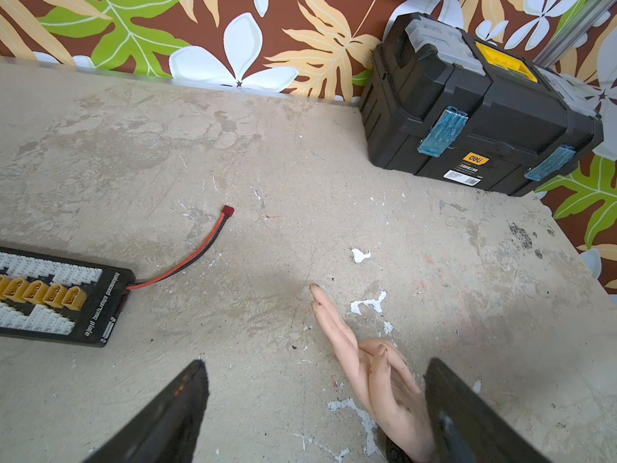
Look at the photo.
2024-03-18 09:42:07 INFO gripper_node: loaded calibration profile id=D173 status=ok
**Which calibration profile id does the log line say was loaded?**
The log line says profile D173 was loaded.

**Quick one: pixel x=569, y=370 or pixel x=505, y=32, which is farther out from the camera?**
pixel x=505, y=32

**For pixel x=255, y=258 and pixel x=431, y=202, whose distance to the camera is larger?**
pixel x=431, y=202

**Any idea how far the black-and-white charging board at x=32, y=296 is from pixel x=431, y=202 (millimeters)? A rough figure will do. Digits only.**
546

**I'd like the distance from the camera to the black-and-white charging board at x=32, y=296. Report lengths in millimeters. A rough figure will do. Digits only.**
237

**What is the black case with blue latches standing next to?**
The wall with the leaf and flower pattern

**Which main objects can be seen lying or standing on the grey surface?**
Toolbox, charging board, mannequin-like hand

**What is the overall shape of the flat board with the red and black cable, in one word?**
Rectangular

